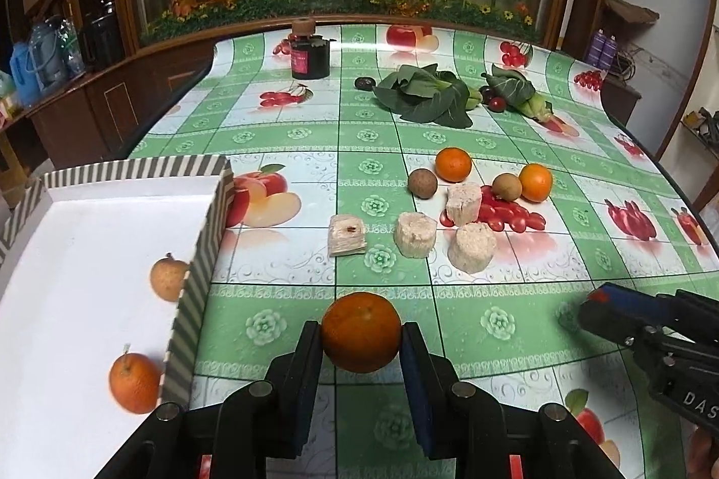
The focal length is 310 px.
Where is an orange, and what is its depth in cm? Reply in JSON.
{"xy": [361, 332], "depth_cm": 11.0}
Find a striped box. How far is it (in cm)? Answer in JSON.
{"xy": [197, 281], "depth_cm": 15.2}
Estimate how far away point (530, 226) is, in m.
0.222
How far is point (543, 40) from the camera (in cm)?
96.7
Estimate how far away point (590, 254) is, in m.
0.209
